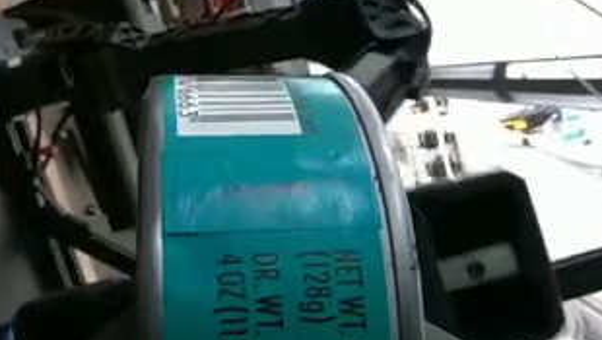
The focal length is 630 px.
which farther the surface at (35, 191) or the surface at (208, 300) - the surface at (35, 191)
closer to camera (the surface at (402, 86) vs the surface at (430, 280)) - the surface at (430, 280)
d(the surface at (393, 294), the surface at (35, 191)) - 60.9 cm
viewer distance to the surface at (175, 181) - 8.0 cm
